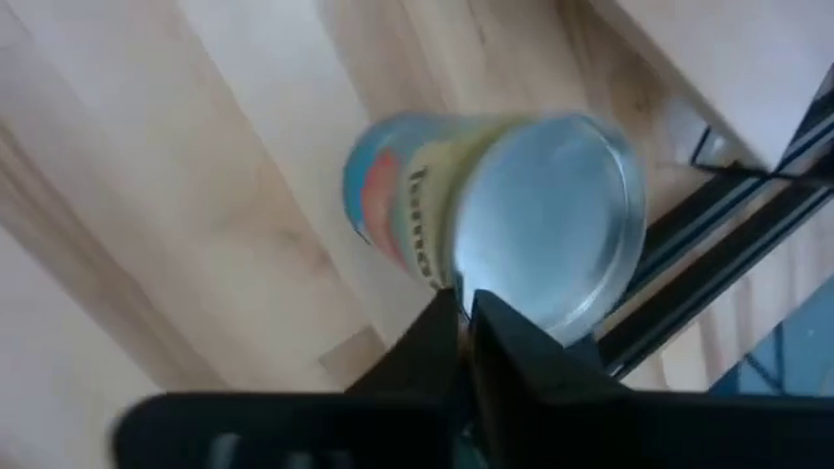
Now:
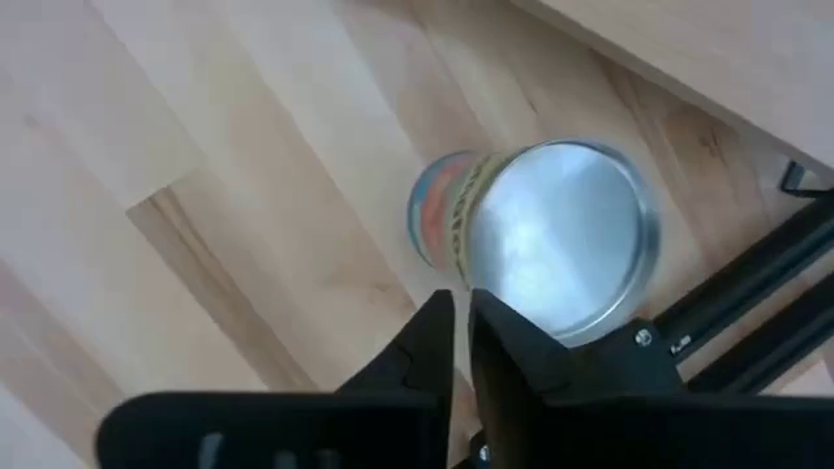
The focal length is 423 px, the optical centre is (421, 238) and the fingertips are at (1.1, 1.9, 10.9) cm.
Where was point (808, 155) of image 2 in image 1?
[737, 136]
